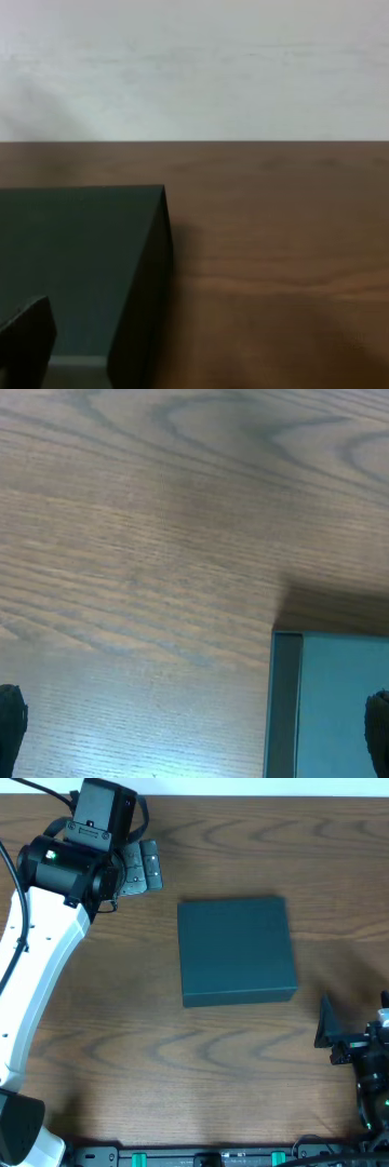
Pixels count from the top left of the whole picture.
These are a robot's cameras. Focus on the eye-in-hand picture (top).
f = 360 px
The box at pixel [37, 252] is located 210 mm from the end effector's fingertips.
